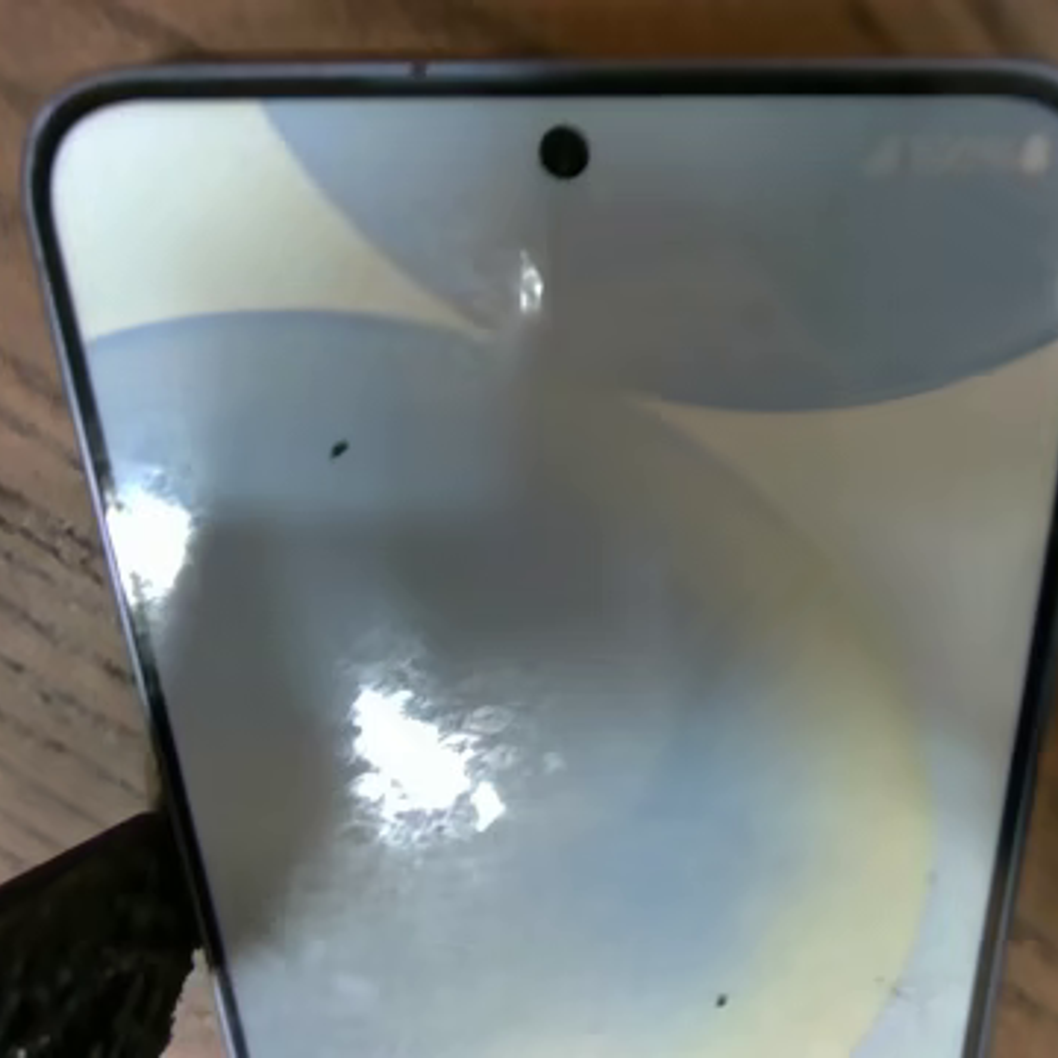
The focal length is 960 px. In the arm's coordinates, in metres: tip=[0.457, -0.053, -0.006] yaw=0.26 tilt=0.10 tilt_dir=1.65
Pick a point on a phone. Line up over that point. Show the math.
Phone: pixel (586, 357)
Where the gripper would land: (654, 868)
Error right in the image ≈ -0.005 m
Error up in the image ≈ 0.052 m
Image right, in the arm's axes = (cos(yaw), sin(yaw)) = (cos(0.26), sin(0.26)) = (0.966, 0.257)
Image up, in the arm's axes = (-sin(yaw), cos(yaw)) = (-0.257, 0.966)
Move = error right * image right + error up * image up = -0.005 * (0.966, 0.257) + 0.052 * (-0.257, 0.966) = (-0.018, 0.049) m
Goal = tip + move = (0.457, -0.053) + (-0.018, 0.049) = (0.439, -0.004) m
Length of the move = sqrt((-0.018)^2 + 0.049^2) = 0.052 m
Lined up before the move (within 0.02 m)? 0.052 >= 0.02, so no
